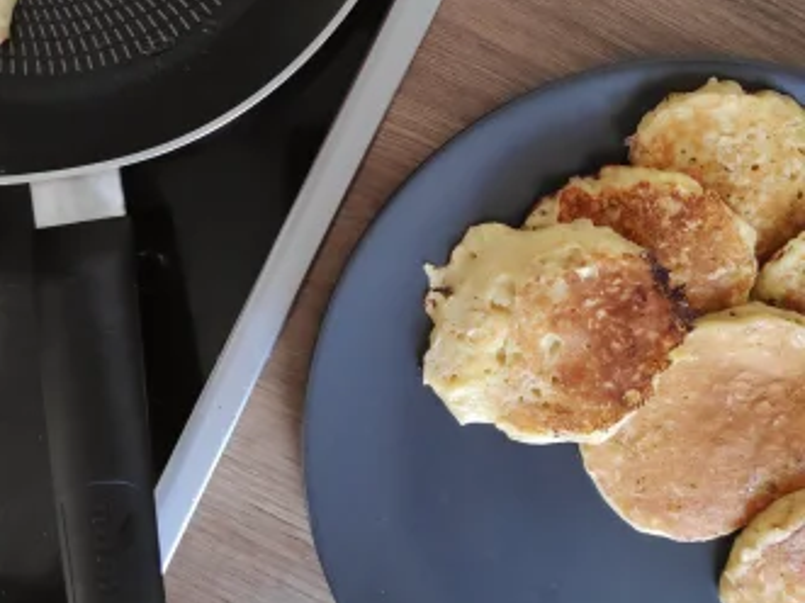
Question: Distance from the golden brown pancake at 548,329 to the stainless steel trim at 79,200? A rough figure will do.
Answer: About 16cm.

Question: Distance from the black pan handle at 105,470 to the spot at pixel 531,205? A rough figure will do.
Answer: About 16cm.

Question: Distance from the spot at pixel 290,407 to the spot at pixel 404,373? A rough figure will do.
Answer: About 4cm.

Question: Depth reading at the black pan handle at 105,470? A rough figure will do.
Answer: Around 65cm.

Question: The golden brown pancake at 548,329 — depth? A rough figure will do.
Answer: It's roughly 66cm from the lens.

Question: Checking: how far is the stainless steel trim at 79,200 from my camera right now? A rough figure will do.
Answer: Estimated at 68cm.

